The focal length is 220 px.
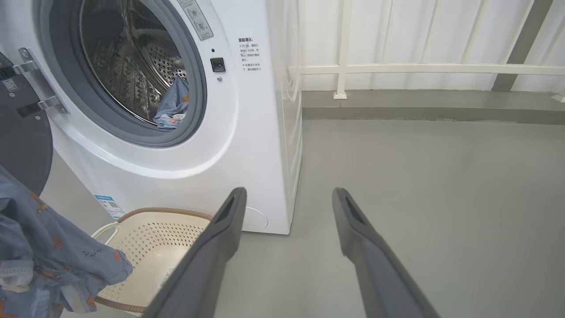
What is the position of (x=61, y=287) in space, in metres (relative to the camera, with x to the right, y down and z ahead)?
(-0.346, 0.203, 0.319)

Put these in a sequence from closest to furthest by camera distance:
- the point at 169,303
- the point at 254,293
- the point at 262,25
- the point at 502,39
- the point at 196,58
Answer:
the point at 169,303 → the point at 262,25 → the point at 196,58 → the point at 254,293 → the point at 502,39

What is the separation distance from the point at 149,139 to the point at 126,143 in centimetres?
7.4

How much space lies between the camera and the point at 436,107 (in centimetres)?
98.0

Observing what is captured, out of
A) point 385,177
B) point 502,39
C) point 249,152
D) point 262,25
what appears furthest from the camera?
point 502,39

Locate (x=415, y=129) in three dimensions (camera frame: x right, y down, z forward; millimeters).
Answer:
(595, -129, 952)

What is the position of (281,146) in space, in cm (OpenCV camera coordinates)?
(0.1, -2.2, 41.4)

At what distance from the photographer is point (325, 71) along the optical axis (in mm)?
1058

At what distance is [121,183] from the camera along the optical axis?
21.62 inches

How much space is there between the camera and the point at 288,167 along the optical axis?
506 mm

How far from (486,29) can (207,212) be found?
1.328 metres

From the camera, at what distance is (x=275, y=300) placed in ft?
1.554

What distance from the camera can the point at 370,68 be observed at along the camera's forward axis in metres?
1.028

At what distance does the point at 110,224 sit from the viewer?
1.648 ft

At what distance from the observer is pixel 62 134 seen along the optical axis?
0.476m

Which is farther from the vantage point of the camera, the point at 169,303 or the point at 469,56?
the point at 469,56

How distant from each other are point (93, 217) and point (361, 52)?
1279mm

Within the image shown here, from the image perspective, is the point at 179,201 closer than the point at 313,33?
Yes

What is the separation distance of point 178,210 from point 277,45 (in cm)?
44.4

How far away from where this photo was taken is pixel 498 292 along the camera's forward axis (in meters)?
0.431

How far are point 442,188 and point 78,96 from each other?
3.245 ft

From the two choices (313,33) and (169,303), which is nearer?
(169,303)

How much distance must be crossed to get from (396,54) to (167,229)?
1168 millimetres
